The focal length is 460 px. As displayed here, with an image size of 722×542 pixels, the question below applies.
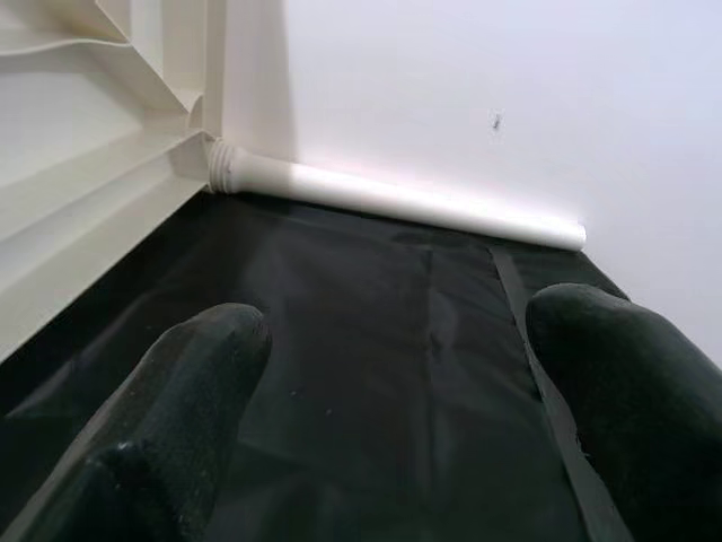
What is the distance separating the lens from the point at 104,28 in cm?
23.3

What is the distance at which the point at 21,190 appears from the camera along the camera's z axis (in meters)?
0.216

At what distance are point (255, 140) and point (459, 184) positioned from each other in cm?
21.0

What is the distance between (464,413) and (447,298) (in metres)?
0.122

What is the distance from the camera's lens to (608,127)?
428mm

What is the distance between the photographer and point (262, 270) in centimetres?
33.2

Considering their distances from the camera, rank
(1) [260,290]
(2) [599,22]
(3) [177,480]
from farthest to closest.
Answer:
(2) [599,22], (1) [260,290], (3) [177,480]

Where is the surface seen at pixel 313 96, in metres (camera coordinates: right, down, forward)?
(-0.046, -0.161, 0.438)

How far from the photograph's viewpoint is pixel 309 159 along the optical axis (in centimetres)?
46.4

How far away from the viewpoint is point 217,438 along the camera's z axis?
7.4 centimetres

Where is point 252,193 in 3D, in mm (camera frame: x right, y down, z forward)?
(-110, -72, 462)

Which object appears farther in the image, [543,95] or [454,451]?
[543,95]

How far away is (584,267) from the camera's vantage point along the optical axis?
1.466 ft

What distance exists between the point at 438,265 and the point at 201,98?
0.794 ft

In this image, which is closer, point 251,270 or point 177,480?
point 177,480

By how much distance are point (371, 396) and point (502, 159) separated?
0.996ft

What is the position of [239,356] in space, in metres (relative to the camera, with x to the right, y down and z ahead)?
(-0.022, 0.017, 0.084)

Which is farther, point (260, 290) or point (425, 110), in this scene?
point (425, 110)

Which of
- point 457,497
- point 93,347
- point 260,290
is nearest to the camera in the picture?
point 457,497

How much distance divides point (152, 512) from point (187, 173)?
0.383 m

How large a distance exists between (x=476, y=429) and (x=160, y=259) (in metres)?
0.230

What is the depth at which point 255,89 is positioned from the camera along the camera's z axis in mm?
438

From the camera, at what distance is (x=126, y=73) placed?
0.282m
